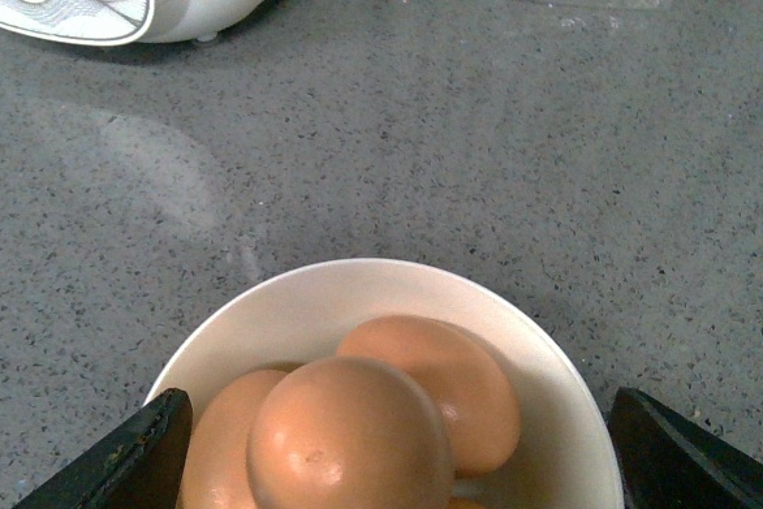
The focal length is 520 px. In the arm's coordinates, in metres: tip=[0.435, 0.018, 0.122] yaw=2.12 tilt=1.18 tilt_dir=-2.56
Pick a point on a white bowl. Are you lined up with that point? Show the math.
White bowl: at (287, 316)
Going straight down, the gripper lands at: (388, 403)
Error right in the image: about -0.028 m
Error up in the image: about 0.044 m
Image right, in the arm's axes = (cos(yaw), sin(yaw)) = (cos(2.12), sin(2.12)) = (-0.522, 0.853)
Image up, in the arm's axes = (-sin(yaw), cos(yaw)) = (-0.853, -0.522)
Move = error right * image right + error up * image up = -0.028 * (-0.522, 0.853) + 0.044 * (-0.853, -0.522) = (-0.023, -0.047) m
Target = tip + move = (0.435, 0.018) + (-0.023, -0.047) = (0.412, -0.029) m
Length of the move = sqrt((-0.023)^2 + (-0.047)^2) = 0.052 m
Lined up (within 0.02 m)? 0.052 >= 0.02, so no
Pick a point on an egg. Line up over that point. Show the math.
Egg: at (350, 462)
Going straight down, the gripper lands at: (388, 403)
Error right in the image: about -0.006 m
Error up in the image: about -0.014 m
Image right, in the arm's axes = (cos(yaw), sin(yaw)) = (cos(2.12), sin(2.12)) = (-0.522, 0.853)
Image up, in the arm's axes = (-sin(yaw), cos(yaw)) = (-0.853, -0.522)
Move = error right * image right + error up * image up = -0.006 * (-0.522, 0.853) + (-0.014) * (-0.853, -0.522) = (0.015, 0.002) m
Target = tip + move = (0.435, 0.018) + (0.015, 0.002) = (0.450, 0.020) m
Length of the move = sqrt(0.015^2 + 0.002^2) = 0.015 m
Lined up already (within 0.02 m)? 0.015 < 0.02, so yes
